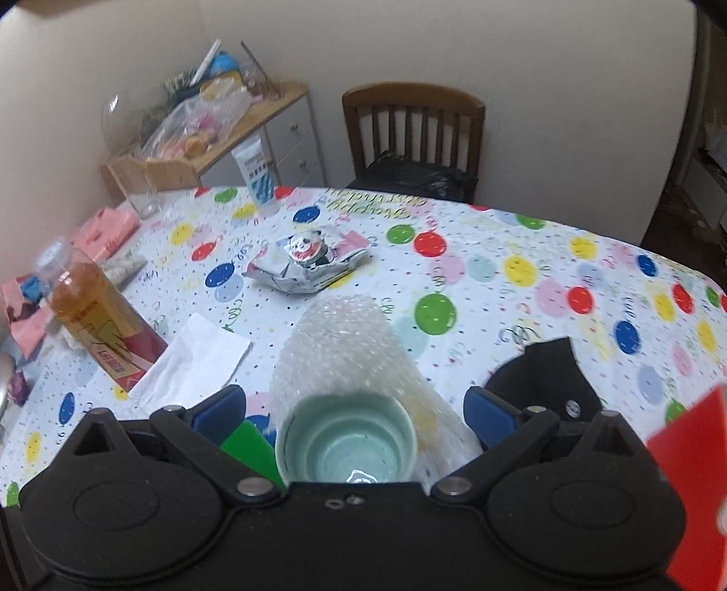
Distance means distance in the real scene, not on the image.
Point <165, 227> and point <546, 104> are 1054 mm apart.
Checking point <98, 277> against point <405, 304>, the one with less depth is point <98, 277>.
Checking point <451, 32> against point <307, 102>, the one with less depth is point <451, 32>.
The camera's distance to point <165, 227> comes out to 520 mm.
For point <312, 272> versus point <546, 104>, the deeper object is point <546, 104>.
Taking depth into account, point <451, 32> and point <405, 304> are 881 mm apart.
